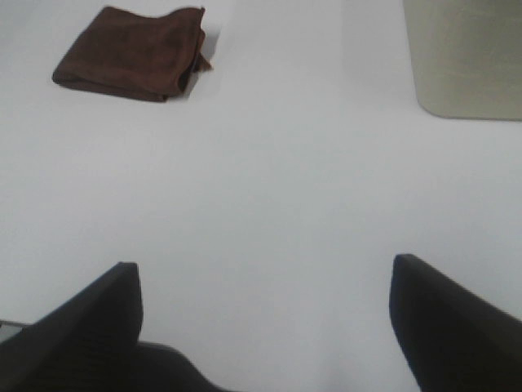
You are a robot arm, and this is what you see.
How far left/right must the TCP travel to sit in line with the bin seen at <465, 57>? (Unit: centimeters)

Estimate: 19.1 cm right.

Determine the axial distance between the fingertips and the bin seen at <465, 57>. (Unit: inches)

Still 11.2 in.

